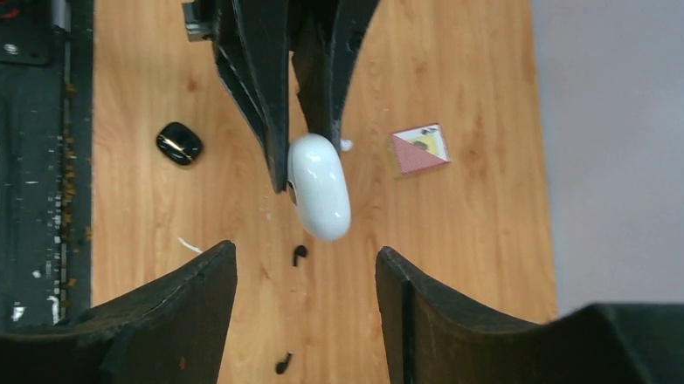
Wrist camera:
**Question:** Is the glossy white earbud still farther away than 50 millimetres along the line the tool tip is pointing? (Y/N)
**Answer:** N

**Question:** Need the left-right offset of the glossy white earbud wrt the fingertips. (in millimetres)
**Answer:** right: 5

